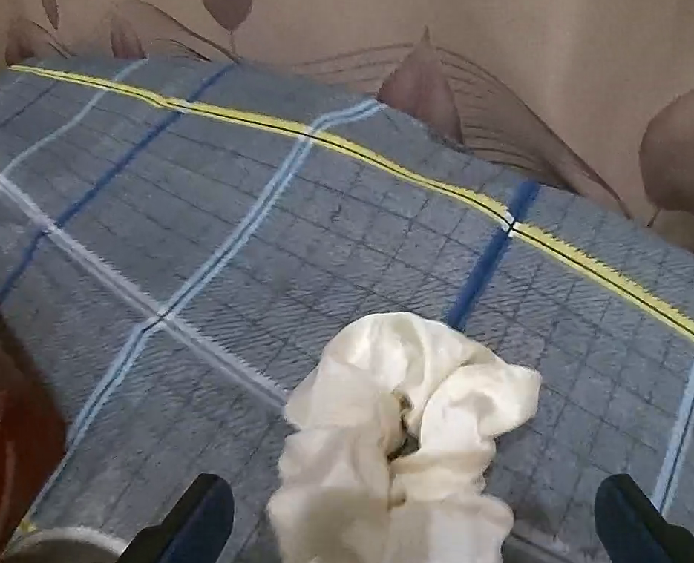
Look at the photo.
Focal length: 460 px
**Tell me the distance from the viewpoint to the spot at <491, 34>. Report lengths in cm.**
17.6

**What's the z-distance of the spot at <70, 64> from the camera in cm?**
35.8

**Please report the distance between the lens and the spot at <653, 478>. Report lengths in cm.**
12.6

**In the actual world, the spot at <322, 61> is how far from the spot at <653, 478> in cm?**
25.9

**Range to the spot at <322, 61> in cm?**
24.1

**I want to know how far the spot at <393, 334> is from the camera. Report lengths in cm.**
14.0

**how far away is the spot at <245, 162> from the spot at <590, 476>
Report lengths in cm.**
20.7

